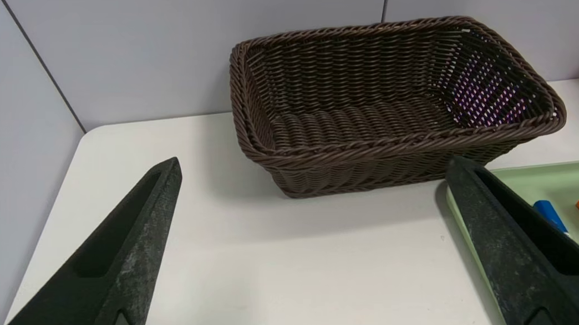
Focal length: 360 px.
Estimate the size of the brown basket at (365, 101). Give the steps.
Actual size ≈ 29.8 cm
Opposite edges: (234, 122), (548, 85)
Apparent size = √((548 - 234)² + (122 - 85)²) = 316 px
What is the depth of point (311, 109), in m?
0.468
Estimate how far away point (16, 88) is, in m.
0.370
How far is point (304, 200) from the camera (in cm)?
38.7
